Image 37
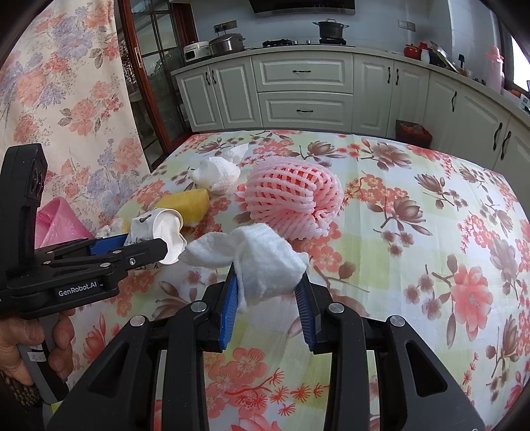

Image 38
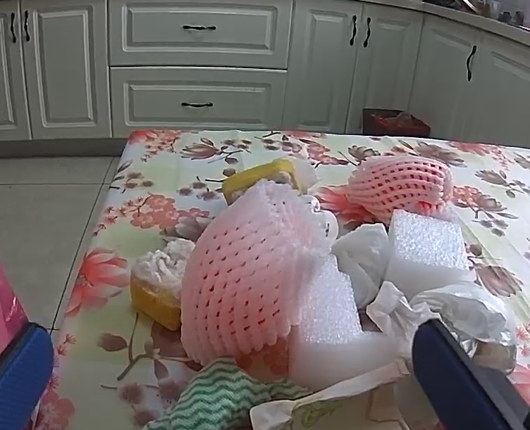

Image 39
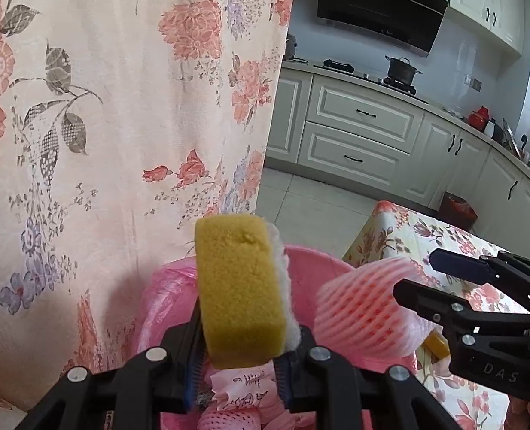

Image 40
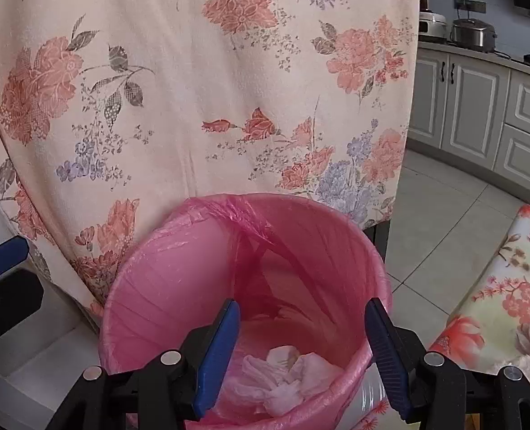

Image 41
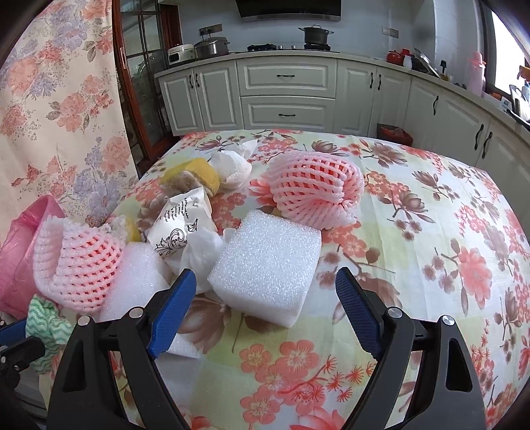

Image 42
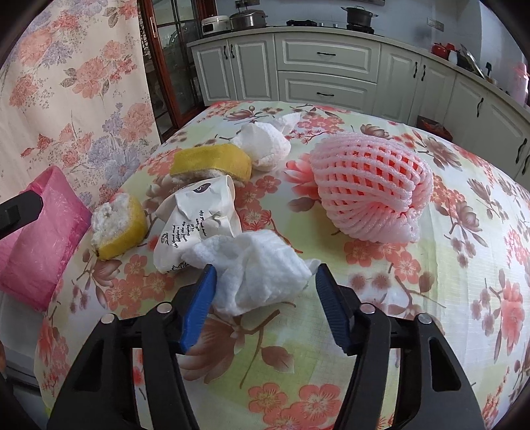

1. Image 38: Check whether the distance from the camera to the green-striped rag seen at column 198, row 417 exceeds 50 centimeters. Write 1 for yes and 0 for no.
0
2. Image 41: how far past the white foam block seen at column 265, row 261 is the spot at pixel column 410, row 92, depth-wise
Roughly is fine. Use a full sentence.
How much farther the spot at pixel column 410, row 92 is than the white foam block seen at column 265, row 261 from the camera: 88 centimeters.
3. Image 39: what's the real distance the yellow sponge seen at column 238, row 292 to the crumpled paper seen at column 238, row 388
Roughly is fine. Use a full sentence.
The vector from the yellow sponge seen at column 238, row 292 to the crumpled paper seen at column 238, row 388 has a length of 20 centimeters.
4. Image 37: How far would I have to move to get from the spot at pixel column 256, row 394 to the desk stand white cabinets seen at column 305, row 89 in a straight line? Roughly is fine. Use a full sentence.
Taking depth into account, the spot at pixel column 256, row 394 and the desk stand white cabinets seen at column 305, row 89 are 161 centimeters apart.
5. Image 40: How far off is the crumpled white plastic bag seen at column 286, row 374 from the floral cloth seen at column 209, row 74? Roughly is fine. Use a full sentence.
The vector from the floral cloth seen at column 209, row 74 to the crumpled white plastic bag seen at column 286, row 374 has a length of 33 centimeters.
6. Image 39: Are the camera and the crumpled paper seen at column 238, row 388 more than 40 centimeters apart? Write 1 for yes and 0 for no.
0
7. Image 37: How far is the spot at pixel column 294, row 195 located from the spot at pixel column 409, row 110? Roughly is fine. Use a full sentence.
The vector from the spot at pixel column 294, row 195 to the spot at pixel column 409, row 110 has a length of 157 centimeters.
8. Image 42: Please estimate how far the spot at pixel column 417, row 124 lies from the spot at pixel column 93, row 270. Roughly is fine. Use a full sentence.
The real-world distance between the spot at pixel column 417, row 124 and the spot at pixel column 93, row 270 is approximately 169 centimeters.
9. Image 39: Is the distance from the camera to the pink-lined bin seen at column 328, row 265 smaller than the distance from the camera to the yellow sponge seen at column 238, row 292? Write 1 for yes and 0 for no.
0
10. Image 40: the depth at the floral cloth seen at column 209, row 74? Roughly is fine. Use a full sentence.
The depth at the floral cloth seen at column 209, row 74 is 29 centimeters.
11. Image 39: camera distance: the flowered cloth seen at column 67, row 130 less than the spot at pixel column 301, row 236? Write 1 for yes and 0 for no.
1
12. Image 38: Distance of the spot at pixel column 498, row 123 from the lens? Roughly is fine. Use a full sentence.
The spot at pixel column 498, row 123 appears at a camera distance of 125 centimeters.
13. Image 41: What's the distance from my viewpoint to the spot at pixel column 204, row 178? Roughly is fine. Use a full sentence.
Looking through the camera, the spot at pixel column 204, row 178 is about 21 centimeters away.
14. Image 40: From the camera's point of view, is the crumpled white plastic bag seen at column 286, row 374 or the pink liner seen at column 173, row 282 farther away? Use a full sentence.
Between the pink liner seen at column 173, row 282 and the crumpled white plastic bag seen at column 286, row 374, the more distant from the lens is the pink liner.
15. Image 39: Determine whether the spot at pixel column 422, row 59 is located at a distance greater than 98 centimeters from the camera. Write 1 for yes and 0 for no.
1
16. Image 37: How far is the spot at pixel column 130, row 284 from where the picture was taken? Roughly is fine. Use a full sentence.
The spot at pixel column 130, row 284 appears at a camera distance of 20 centimeters.
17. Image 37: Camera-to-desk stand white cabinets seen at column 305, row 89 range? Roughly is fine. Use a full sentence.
From the lens, the desk stand white cabinets seen at column 305, row 89 are about 126 centimeters away.
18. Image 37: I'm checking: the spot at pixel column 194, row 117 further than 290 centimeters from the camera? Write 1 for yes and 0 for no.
0
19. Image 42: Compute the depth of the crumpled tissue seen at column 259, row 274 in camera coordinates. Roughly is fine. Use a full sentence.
The crumpled tissue seen at column 259, row 274 appears at a camera distance of 10 centimeters.
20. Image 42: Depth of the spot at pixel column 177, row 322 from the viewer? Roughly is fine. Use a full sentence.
The spot at pixel column 177, row 322 sits 7 centimeters from the camera.
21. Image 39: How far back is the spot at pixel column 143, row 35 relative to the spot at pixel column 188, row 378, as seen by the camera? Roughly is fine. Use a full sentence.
Measured from the camera, the spot at pixel column 143, row 35 sits behind the spot at pixel column 188, row 378 by 9 centimeters.
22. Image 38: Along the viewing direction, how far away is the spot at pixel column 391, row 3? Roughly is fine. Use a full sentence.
The picture puts the spot at pixel column 391, row 3 at a depth of 161 centimeters.
